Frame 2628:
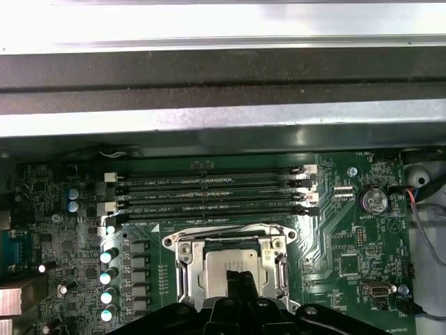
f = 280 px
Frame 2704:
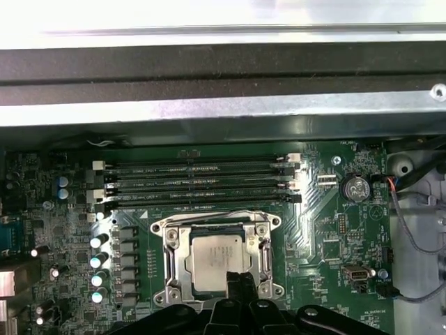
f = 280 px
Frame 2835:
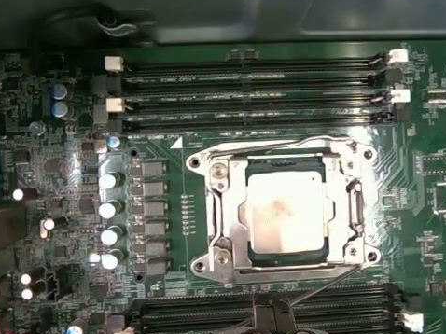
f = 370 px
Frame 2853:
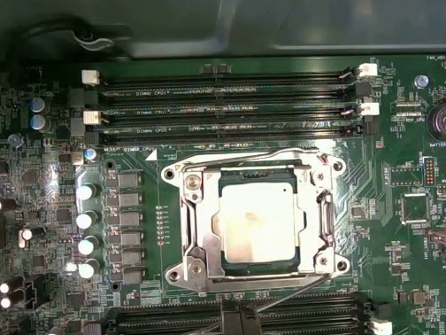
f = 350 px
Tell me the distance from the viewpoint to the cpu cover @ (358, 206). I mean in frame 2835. 7.6 in, roughly.
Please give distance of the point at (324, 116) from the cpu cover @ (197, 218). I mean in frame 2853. roughly 3.6 in
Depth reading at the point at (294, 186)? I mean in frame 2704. I'd estimate 8.1 in.
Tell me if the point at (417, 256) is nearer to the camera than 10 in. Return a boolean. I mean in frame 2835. true
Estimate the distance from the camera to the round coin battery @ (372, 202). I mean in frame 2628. It's 8.3 in away.
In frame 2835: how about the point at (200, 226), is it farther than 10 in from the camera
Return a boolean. false
